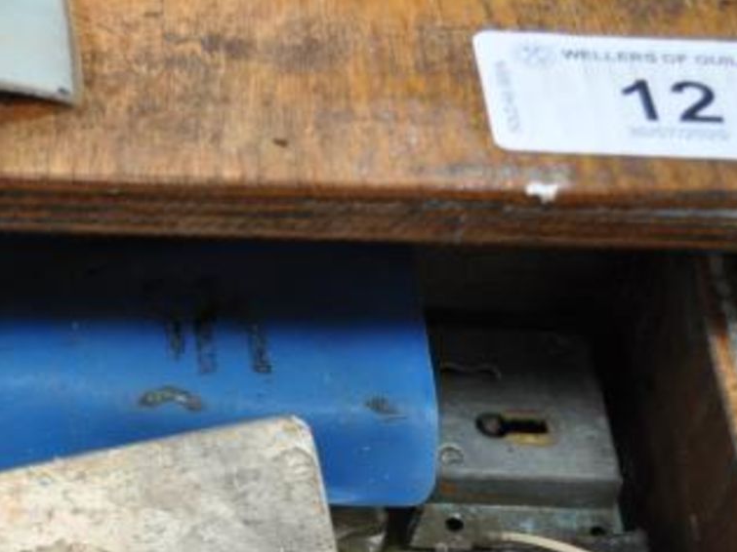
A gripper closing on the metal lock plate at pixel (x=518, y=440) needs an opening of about 3.5 cm.
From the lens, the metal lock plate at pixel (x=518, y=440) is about 49.6 cm away.
